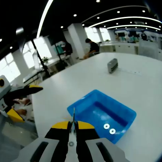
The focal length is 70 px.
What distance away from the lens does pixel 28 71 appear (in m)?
3.174

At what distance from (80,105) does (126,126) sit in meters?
0.164

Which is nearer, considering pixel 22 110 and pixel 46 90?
pixel 46 90

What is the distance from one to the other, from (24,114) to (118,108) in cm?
92.4

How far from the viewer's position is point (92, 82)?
1.320ft

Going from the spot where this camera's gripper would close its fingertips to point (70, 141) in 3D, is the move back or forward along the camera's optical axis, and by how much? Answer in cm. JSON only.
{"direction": "forward", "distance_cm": 2.8}

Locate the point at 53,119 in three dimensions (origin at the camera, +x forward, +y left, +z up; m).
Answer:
(0.237, 0.105, -0.151)

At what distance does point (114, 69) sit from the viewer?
1.439 ft

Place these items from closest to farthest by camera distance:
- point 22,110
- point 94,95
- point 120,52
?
point 94,95 < point 22,110 < point 120,52

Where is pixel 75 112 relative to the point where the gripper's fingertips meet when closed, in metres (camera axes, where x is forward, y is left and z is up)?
(0.105, 0.006, -0.037)

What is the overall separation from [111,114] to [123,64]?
1.571 ft

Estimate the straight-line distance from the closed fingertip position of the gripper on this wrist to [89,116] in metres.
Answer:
0.115

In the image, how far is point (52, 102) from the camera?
0.336 metres

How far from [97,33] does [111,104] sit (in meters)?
6.065

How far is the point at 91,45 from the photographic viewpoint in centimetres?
237.7

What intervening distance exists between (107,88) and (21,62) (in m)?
4.271

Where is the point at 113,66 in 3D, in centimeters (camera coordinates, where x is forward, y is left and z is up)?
(42.4, -21.3, 9.9)

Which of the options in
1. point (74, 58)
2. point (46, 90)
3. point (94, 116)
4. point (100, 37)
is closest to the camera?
point (94, 116)

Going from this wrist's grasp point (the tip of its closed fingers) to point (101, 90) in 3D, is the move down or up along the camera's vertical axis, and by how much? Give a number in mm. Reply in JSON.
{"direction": "up", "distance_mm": 29}

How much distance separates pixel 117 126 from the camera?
15.6 centimetres

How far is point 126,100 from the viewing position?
0.740 ft

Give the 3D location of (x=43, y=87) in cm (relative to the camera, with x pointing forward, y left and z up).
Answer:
(54.3, 31.3, -5.0)

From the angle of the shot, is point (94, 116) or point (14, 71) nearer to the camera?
point (94, 116)

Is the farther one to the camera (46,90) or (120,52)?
(120,52)

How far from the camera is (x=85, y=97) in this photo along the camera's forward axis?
0.234 m

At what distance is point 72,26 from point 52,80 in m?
3.654

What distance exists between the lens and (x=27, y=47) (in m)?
2.809
